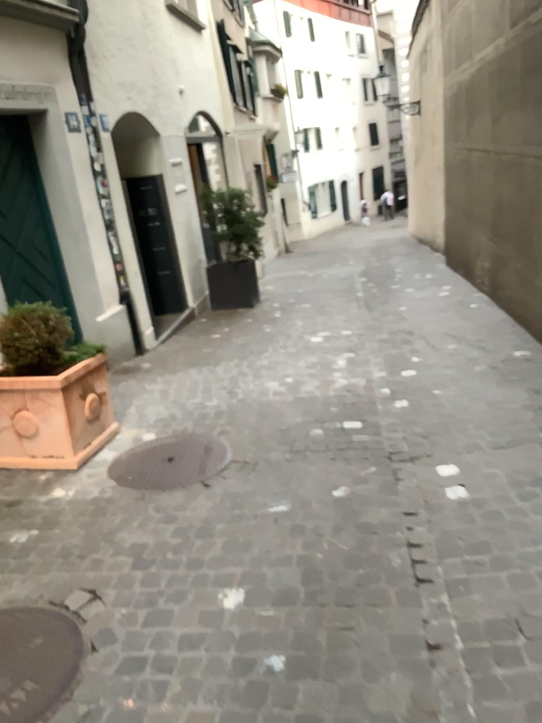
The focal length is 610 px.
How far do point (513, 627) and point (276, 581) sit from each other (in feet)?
2.73

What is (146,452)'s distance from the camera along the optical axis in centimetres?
362

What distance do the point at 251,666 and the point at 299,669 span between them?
0.15 metres

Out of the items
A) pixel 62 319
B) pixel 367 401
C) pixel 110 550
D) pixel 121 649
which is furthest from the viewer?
pixel 367 401

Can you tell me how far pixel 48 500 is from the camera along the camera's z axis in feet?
10.4

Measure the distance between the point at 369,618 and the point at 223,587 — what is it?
1.87ft

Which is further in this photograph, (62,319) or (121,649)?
(62,319)

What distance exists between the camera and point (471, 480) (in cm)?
285

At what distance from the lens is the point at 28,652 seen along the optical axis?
6.90 ft

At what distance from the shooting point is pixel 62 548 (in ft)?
8.87

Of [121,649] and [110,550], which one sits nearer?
[121,649]

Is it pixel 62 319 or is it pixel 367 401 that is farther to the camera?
pixel 367 401

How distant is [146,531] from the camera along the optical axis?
9.04ft

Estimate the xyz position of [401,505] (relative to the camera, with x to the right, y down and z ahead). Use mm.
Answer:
(578, 655, 2729)

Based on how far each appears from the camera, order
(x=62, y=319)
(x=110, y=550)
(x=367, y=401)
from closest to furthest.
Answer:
1. (x=110, y=550)
2. (x=62, y=319)
3. (x=367, y=401)

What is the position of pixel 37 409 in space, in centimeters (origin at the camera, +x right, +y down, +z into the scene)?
(-134, 29, 347)

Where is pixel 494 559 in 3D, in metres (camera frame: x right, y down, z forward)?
(0.83, 0.75, 2.28)

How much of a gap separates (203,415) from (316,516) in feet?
5.40

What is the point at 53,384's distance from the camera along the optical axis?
341 centimetres

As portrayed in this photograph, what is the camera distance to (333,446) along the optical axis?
3461 millimetres

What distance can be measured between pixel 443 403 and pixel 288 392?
3.75 ft

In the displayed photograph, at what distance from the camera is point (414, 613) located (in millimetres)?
2068

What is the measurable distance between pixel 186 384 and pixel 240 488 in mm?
1917
